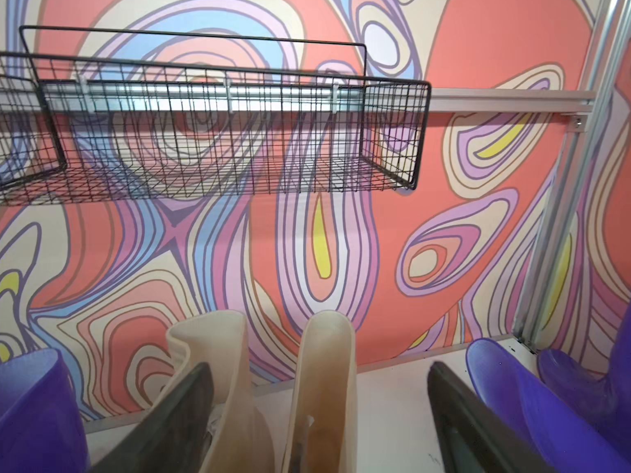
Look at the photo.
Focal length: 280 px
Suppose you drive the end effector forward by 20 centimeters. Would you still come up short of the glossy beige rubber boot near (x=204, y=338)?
No.
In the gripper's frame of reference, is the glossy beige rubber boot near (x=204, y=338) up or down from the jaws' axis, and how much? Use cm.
Go 8.7 centimeters down.
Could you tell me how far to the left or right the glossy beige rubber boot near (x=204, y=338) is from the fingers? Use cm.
9.1 centimeters to the left, roughly.
